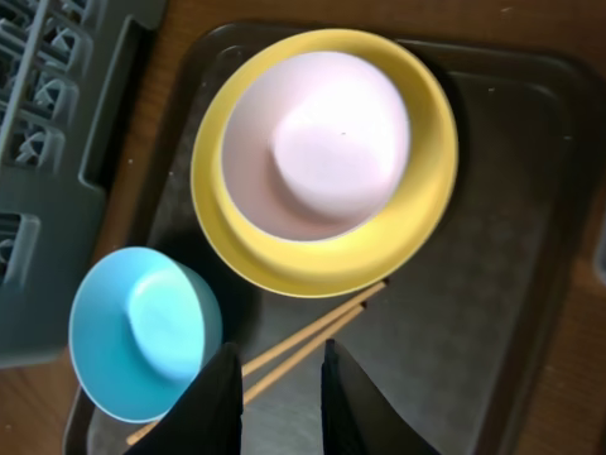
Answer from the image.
**Has the point at (402, 401) got more than 0.43 meters of space between it and the camera?**
No

**is the camera less than 0.1 meters away from the point at (587, 30)**
No

**hey which is further back, the point at (270, 382) or the point at (207, 418)**
The point at (270, 382)

**I'm checking: the point at (352, 267) further than 0.2 meters from the camera?**
Yes

**Is the point at (29, 335) nearer than 0.5 meters to the camera or not?**
Yes

**How far back from the lens is the point at (30, 202)? Round it.**
0.30 meters

**Measure the straight-line distance from the point at (29, 335) to the point at (270, 382). Round it.**
0.21 meters

